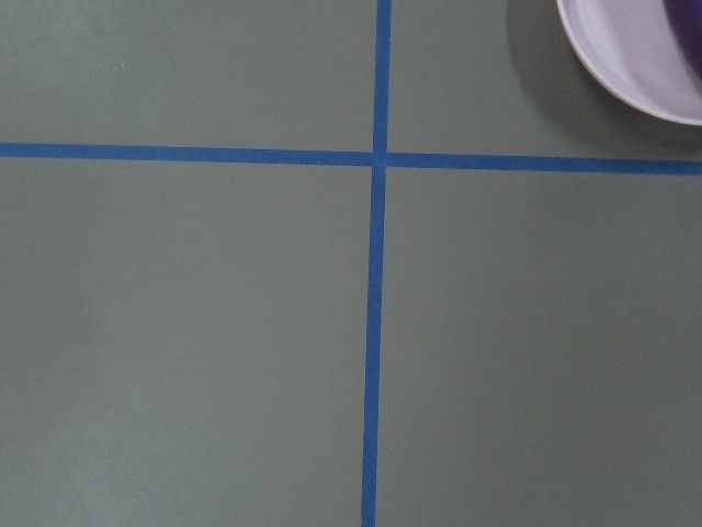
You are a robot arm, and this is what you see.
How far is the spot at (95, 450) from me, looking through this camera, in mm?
About 364 mm from the camera.
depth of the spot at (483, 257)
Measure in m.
That's 0.357 m.
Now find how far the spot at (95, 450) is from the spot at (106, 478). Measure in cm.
It comes to 2.1 cm.
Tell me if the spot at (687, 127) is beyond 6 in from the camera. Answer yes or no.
Yes
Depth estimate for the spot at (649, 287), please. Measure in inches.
About 14.0 in.
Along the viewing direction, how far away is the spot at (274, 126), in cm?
35.8 cm.
